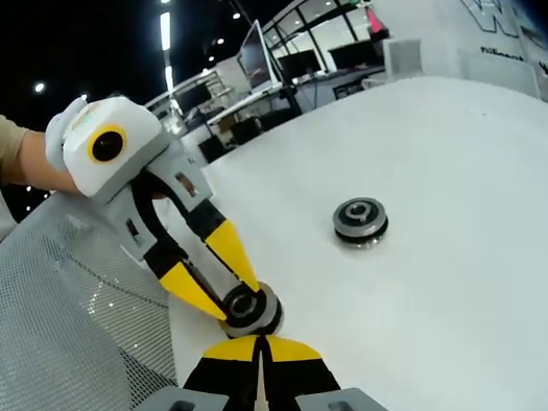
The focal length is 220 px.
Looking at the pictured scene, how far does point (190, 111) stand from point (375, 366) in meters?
3.403

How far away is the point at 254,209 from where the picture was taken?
26.5 cm

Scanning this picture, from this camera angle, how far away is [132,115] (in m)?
0.089

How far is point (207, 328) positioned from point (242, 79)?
15.389 ft

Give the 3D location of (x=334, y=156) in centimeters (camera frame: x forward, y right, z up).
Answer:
(30.1, 8.6, 7.0)

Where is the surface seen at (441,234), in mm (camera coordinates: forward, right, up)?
(130, 125, -17)

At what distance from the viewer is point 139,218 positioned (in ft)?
0.406

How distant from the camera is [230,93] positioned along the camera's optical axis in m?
3.663

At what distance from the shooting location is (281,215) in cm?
23.0

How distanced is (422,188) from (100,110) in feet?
0.821

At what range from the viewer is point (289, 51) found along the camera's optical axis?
11.138ft

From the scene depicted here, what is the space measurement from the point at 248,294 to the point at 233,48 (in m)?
4.890

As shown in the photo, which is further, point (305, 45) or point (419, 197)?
point (305, 45)

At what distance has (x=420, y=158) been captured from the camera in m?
0.220

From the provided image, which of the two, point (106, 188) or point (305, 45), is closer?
point (106, 188)

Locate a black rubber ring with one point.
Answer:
(254, 309)

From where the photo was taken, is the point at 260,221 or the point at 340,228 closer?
the point at 340,228

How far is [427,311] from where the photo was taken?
9.3 centimetres
